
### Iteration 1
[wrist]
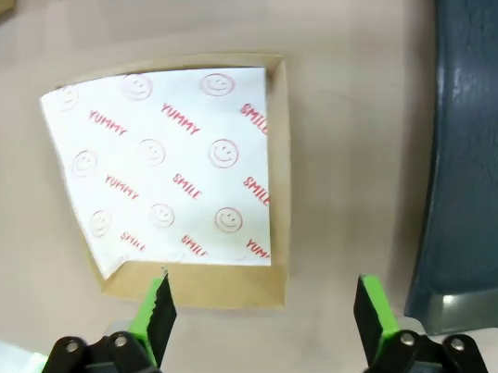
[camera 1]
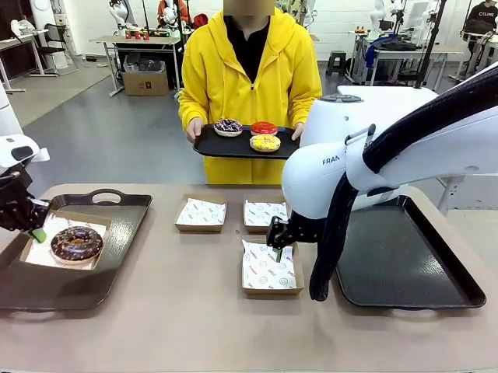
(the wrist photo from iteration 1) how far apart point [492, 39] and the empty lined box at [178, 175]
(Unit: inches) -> roughly 8.3in
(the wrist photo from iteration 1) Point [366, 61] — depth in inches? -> roughly 6.7in

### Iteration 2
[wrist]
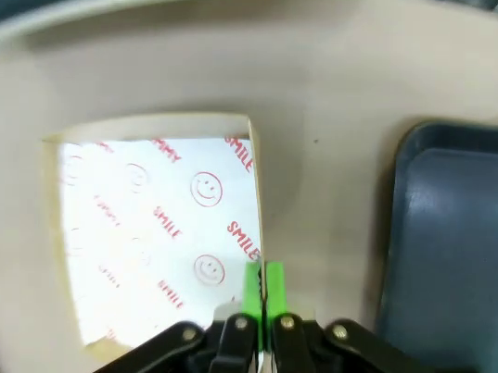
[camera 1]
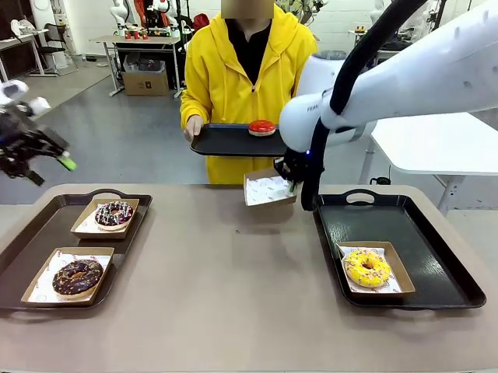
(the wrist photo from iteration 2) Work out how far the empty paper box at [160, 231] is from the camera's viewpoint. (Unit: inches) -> roughly 9.9in
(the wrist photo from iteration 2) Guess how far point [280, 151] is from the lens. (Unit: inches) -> roughly 9.7in
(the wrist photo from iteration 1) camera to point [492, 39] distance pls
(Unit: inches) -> roughly 5.7in
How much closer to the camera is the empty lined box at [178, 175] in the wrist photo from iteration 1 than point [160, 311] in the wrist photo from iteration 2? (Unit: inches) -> 2.3in
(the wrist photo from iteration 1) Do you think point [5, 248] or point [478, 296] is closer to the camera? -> point [478, 296]
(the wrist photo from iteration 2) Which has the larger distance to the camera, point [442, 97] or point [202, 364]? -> point [442, 97]
